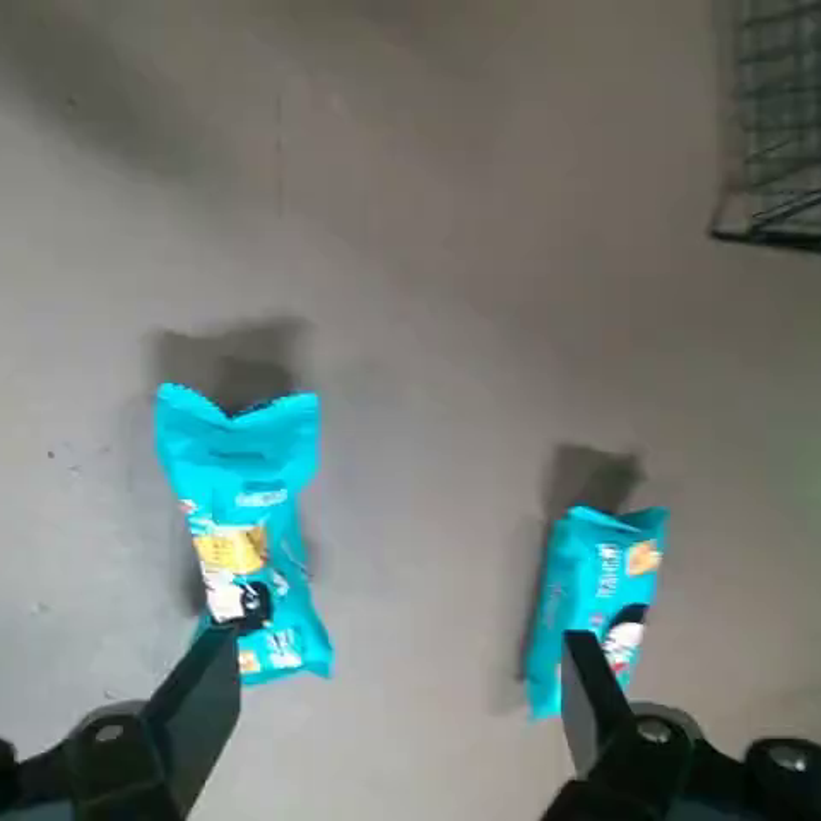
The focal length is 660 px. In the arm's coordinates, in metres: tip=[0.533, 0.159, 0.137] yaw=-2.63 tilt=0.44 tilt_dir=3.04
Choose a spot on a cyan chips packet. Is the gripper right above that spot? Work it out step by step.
Cyan chips packet: pixel (238, 471)
Going straight down, the gripper lands at: (305, 448)
Offset right in the image ≈ -0.029 m
Offset up in the image ≈ 0.013 m, ignoring height (the point only appears below the landing spot because of the viewpoint)
Image right, in the arm's axes = (cos(yaw), sin(yaw)) = (cos(-2.63), sin(-2.63)) = (-0.872, -0.490)
Image up, in the arm's axes = (-sin(yaw), cos(yaw)) = (0.490, -0.872)
Move = offset right × image right + offset up × image up = -0.029 × (-0.872, -0.490) + 0.013 × (0.490, -0.872) = (0.032, 0.003) m
New position = tip + move = (0.533, 0.159) + (0.032, 0.003) = (0.565, 0.162) m
Distance to move = √(0.032² + 0.003²) = 0.032 m
Lined up (within 0.02 m)? 0.032 ≥ 0.02, so no
